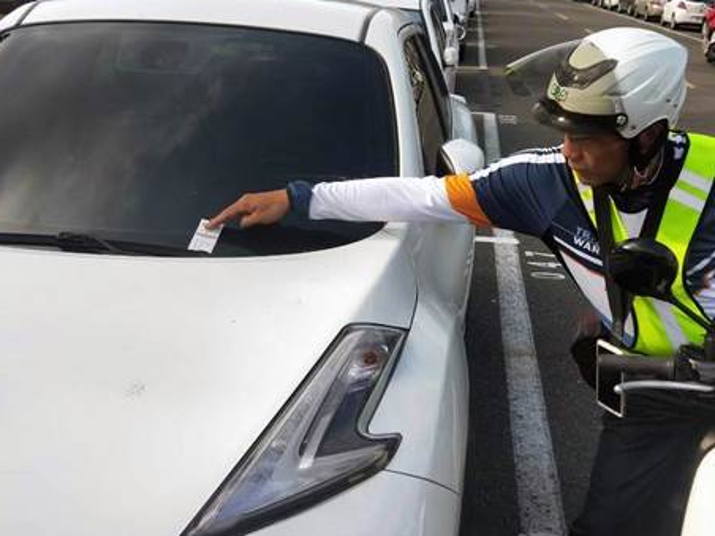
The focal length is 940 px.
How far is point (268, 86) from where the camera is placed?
2.94m

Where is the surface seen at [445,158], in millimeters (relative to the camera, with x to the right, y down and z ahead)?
(290, -361, 3102)

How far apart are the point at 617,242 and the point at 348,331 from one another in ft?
1.99

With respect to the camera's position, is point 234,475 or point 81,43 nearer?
point 234,475

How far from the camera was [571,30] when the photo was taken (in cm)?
2995

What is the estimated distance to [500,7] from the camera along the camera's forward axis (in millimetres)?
46725

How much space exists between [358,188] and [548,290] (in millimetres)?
3647

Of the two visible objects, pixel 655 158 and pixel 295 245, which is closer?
pixel 655 158

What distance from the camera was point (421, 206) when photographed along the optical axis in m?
2.34

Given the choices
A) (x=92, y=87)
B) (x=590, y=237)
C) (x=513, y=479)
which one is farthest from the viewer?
(x=513, y=479)

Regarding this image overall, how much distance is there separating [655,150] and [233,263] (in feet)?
3.42

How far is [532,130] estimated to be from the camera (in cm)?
1150

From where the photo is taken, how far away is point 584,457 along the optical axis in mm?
3741

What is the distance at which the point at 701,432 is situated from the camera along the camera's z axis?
1926 millimetres

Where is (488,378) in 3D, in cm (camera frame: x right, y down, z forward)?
(62, 52, 444)

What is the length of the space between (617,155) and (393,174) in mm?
963

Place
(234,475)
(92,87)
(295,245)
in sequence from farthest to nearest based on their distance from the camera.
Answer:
(92,87) > (295,245) > (234,475)

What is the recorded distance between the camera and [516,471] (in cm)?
360

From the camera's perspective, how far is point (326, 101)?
2.92 meters

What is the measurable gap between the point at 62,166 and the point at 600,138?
1571 mm

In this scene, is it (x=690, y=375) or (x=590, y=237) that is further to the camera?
(x=590, y=237)

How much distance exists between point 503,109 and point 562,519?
10355 mm

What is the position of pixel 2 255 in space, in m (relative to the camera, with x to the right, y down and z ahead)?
(-0.88, -0.03, 2.36)
